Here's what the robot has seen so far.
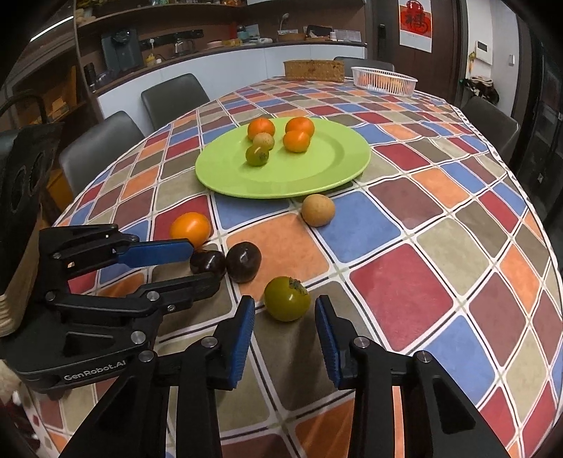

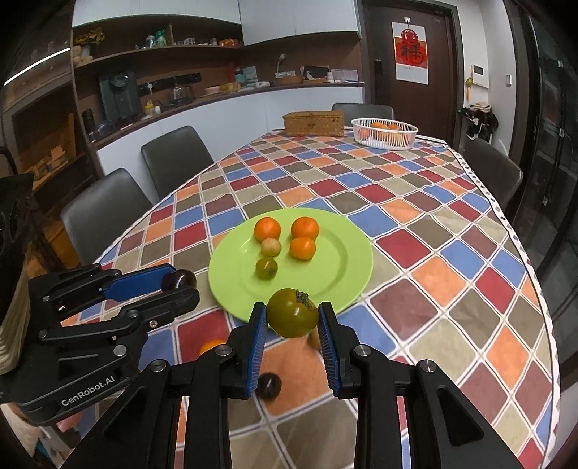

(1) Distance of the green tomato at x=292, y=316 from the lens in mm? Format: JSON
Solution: {"result_mm": 104}
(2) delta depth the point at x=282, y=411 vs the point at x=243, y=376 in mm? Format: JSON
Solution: {"result_mm": 92}
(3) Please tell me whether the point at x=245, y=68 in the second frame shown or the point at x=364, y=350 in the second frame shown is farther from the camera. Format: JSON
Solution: {"result": "point at x=245, y=68 in the second frame shown"}
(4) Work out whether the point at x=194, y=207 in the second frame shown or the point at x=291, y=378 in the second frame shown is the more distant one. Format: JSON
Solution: {"result": "point at x=194, y=207 in the second frame shown"}
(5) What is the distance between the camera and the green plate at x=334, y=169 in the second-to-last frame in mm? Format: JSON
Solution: {"result_mm": 210}
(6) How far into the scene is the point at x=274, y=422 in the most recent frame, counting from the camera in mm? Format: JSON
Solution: {"result_mm": 151}
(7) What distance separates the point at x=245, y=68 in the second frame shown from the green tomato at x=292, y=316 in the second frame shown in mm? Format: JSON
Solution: {"result_mm": 2488}
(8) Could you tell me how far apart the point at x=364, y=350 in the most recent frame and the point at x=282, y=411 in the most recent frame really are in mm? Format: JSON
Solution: {"result_mm": 140}
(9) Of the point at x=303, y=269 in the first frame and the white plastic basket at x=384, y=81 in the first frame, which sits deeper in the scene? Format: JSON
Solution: {"result": "white plastic basket at x=384, y=81 in the first frame"}
